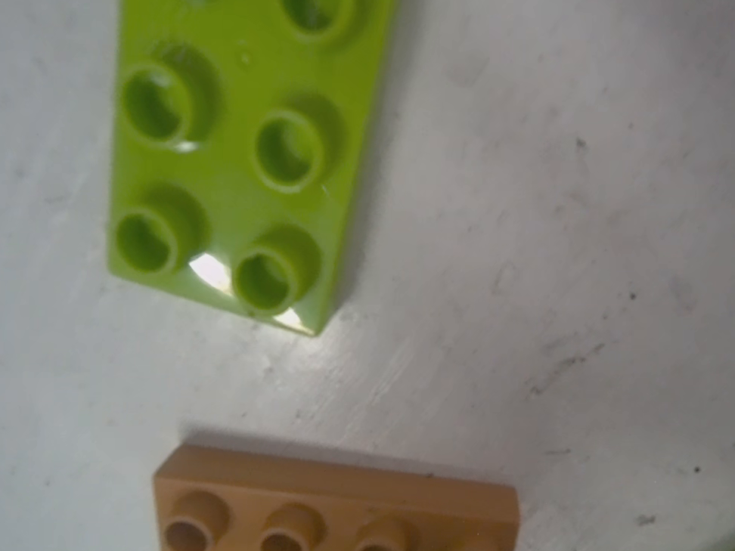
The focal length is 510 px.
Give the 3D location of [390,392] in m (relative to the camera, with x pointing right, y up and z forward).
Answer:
(0.004, -0.019, 0.088)

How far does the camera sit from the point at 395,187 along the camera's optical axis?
78 millimetres

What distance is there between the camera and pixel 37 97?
0.261 feet

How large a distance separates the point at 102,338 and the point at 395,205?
2.15 inches

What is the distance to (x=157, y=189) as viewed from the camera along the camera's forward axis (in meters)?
0.080

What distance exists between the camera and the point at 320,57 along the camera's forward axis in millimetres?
73

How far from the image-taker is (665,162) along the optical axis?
0.245ft

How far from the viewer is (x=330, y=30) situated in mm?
71

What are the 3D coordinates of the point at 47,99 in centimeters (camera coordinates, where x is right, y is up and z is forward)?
(-4.6, 2.3, 8.0)

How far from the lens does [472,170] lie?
7.7cm

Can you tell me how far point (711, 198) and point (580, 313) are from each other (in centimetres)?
2.5

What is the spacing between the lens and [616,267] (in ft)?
0.260

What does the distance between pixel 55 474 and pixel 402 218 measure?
0.081m

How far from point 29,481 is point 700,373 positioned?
12.5cm

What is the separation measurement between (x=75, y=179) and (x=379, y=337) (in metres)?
0.052

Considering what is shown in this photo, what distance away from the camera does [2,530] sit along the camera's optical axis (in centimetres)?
10.3

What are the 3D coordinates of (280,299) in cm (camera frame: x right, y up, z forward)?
(-1.3, -0.4, 8.1)
